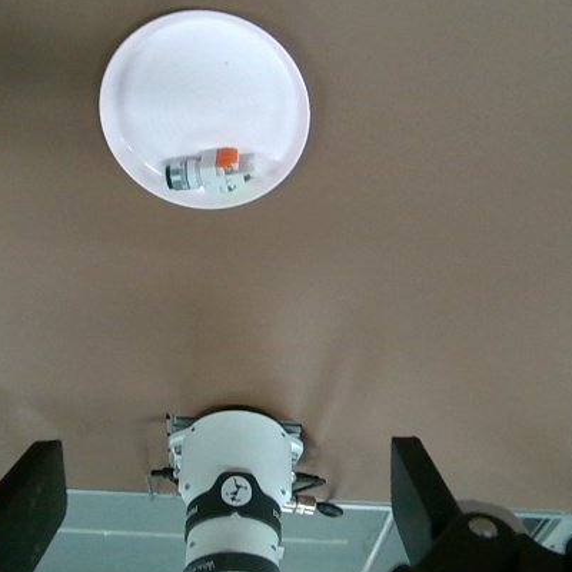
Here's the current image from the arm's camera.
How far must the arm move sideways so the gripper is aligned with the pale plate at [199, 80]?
left: 1.7 inches
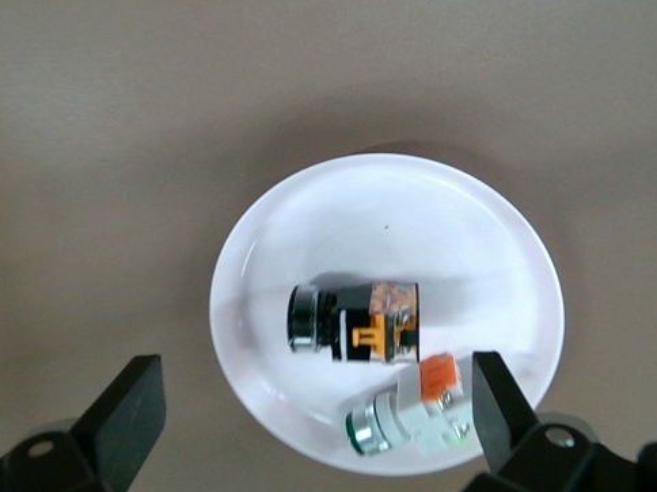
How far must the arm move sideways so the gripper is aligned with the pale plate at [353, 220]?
right: 0.5 inches
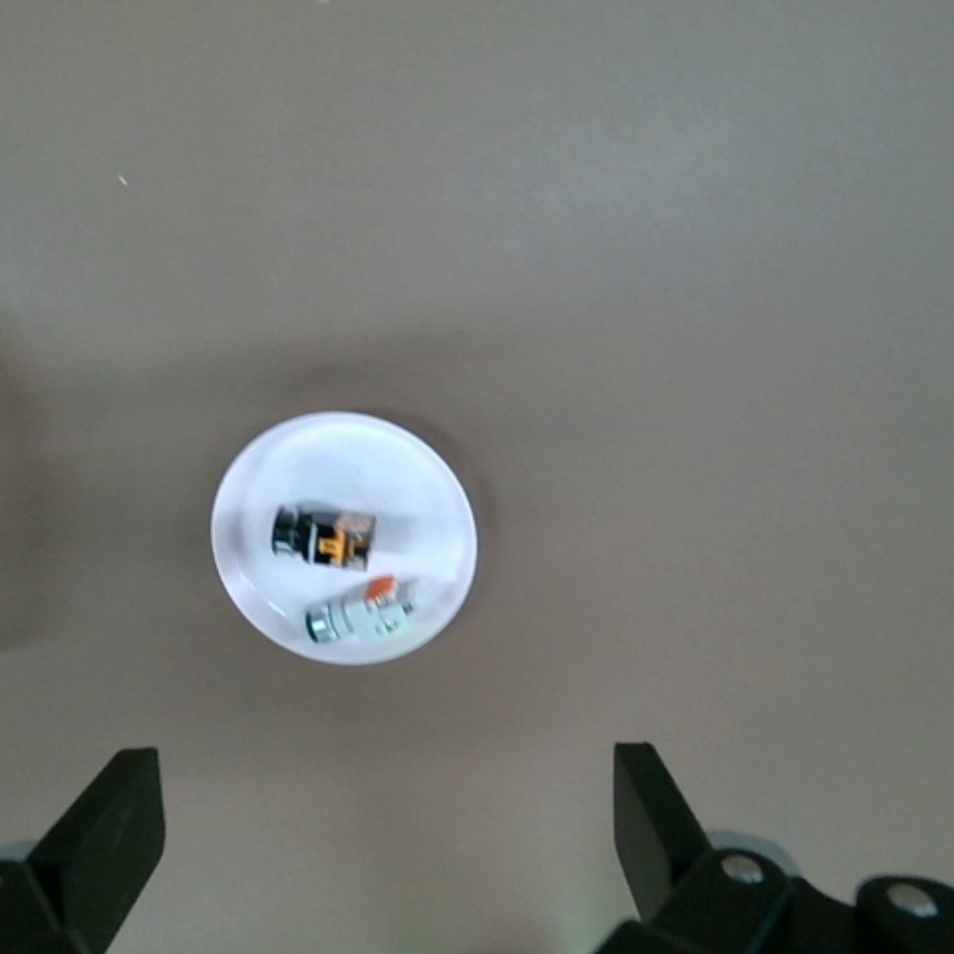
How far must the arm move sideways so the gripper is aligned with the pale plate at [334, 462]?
left: 2.2 inches
